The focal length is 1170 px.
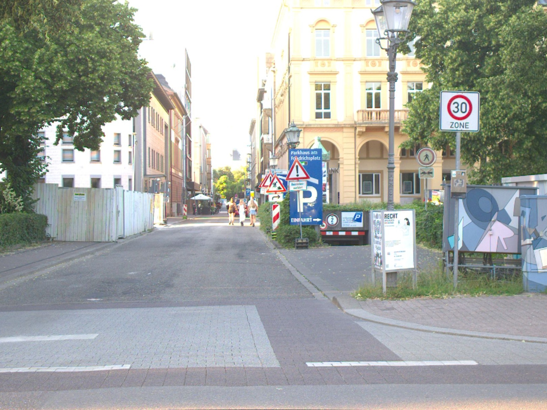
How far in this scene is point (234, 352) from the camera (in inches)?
446

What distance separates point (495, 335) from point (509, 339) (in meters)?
0.40

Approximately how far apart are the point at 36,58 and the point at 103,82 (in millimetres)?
2340

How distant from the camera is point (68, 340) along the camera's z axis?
41.5ft

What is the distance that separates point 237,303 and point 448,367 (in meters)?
7.38

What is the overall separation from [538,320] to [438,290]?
123 inches

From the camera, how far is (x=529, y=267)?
2001 cm

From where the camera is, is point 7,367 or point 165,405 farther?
point 7,367

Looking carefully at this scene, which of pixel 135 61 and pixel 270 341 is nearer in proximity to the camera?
pixel 270 341

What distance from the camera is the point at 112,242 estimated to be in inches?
1639

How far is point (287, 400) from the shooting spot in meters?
8.34

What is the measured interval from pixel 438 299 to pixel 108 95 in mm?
31787

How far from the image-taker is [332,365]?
10.4 metres

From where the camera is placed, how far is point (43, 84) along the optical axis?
36962 millimetres

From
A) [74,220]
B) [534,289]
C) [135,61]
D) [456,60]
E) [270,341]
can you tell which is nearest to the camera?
[270,341]

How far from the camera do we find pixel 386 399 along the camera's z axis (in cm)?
842

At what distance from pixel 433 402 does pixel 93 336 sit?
18.4 ft

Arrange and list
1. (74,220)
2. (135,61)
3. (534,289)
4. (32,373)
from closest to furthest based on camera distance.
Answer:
(32,373) → (534,289) → (135,61) → (74,220)

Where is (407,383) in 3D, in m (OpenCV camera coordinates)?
(1.06, 1.40, 9.26)

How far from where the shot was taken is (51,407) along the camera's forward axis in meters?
8.19

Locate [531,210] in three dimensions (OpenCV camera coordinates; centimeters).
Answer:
(385, 9, 1752)

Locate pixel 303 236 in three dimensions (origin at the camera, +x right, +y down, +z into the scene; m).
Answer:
(0.99, 1.04, 39.15)

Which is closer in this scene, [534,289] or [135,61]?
[534,289]
